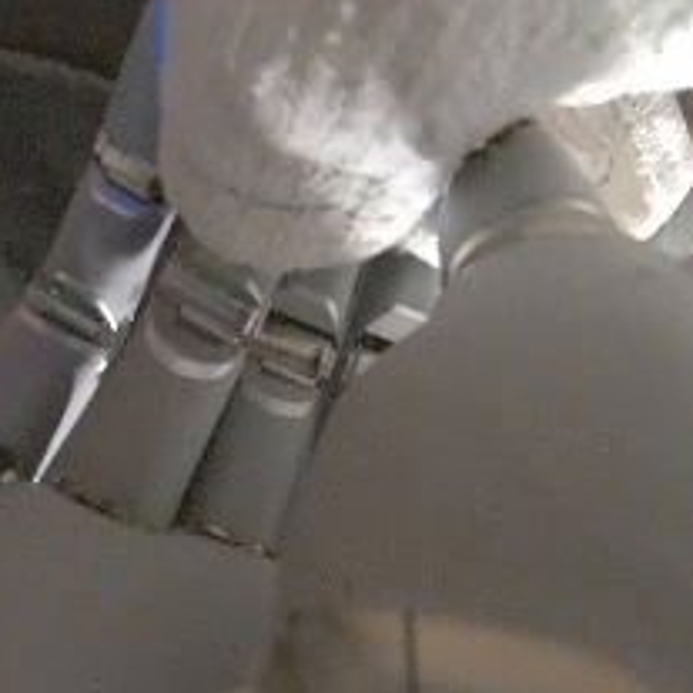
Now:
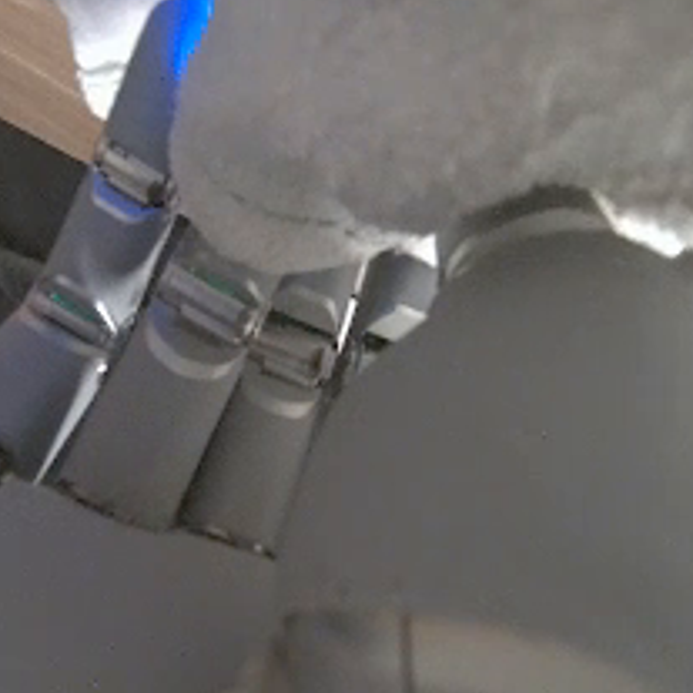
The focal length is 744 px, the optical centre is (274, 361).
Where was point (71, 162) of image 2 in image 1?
out of view
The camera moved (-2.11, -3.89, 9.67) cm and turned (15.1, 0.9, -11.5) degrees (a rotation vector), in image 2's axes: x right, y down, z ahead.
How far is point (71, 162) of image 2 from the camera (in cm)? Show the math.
In image 1: out of view, so can't triangulate
Depth ~ 48.7 cm
